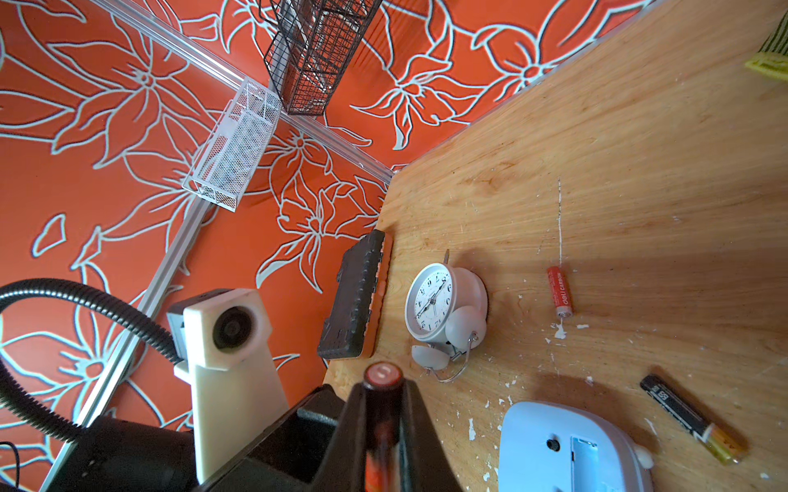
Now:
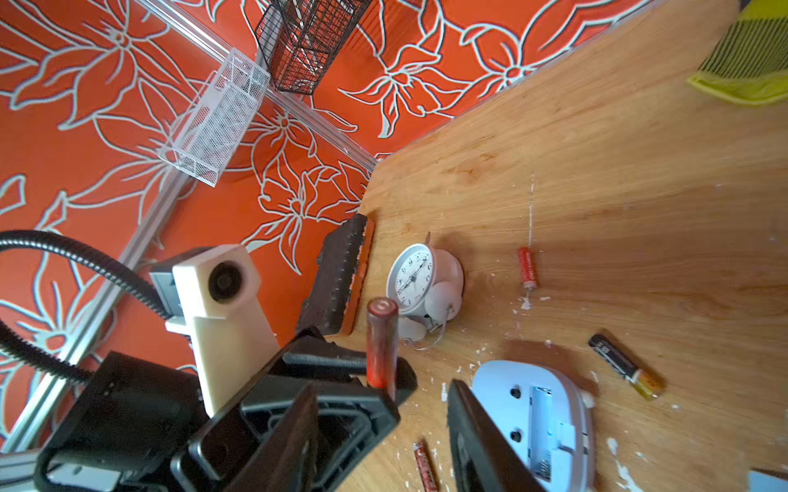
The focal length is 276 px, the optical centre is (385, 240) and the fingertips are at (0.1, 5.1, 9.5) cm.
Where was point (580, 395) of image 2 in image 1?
[634, 452]
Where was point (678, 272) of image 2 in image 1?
[754, 299]
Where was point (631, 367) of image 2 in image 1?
[699, 420]
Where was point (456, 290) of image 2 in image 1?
[479, 315]
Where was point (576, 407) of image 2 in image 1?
[630, 469]
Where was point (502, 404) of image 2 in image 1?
[538, 459]
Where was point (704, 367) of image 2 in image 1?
out of view
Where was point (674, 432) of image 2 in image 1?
out of view
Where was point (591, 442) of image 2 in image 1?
out of view
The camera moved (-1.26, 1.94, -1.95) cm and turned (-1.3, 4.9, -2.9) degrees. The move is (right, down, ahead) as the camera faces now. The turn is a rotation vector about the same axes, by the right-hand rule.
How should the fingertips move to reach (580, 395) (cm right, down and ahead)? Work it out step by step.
Match in image 1: (634, 452)
Lens distortion: small
With the camera's turn undone = (634, 452) rotated by (1.3, -4.9, 2.9) degrees = (581, 439)
Disparity in y = 439 - 395 = 44 px
Pixels from centre = 439 - 240 = 199 px
Depth = (focal length * move down - pixels from centre * move ahead) / disparity = (276 * 1.94 - 199 * (-1.95)) / 44 = (535.44 - (-388.05)) / 44 = 923.49 / 44 = 21.0 cm
Right of the camera ≈ 14.9 cm
Down from the camera ≈ 11.0 cm
From the fingertips = (right, down, depth) - fingertips = (14.9, 11.0, 21.0) - (0.1, 5.1, 9.5) = (14.8, 5.9, 11.5) cm
Is that point where the fingertips would close? no
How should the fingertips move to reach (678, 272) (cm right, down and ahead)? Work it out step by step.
Match in image 1: (754, 299)
Lens distortion: small
With the camera's turn undone = (754, 299) rotated by (1.3, -4.9, 2.9) degrees = (690, 303)
Disparity in y = 303 - 272 = 31 px
Pixels from centre = 303 - 240 = 63 px
Depth = (focal length * move down - pixels from centre * move ahead) / disparity = (276 * 1.94 - 63 * (-1.95)) / 31 = (535.44 - (-122.85)) / 31 = 658.29 / 31 = 21.2 cm
Right of the camera ≈ 22.6 cm
Down from the camera ≈ 2.3 cm
From the fingertips = (right, down, depth) - fingertips = (22.6, 2.3, 21.2) - (0.1, 5.1, 9.5) = (22.5, -2.8, 11.7) cm
Is that point where the fingertips would close? no
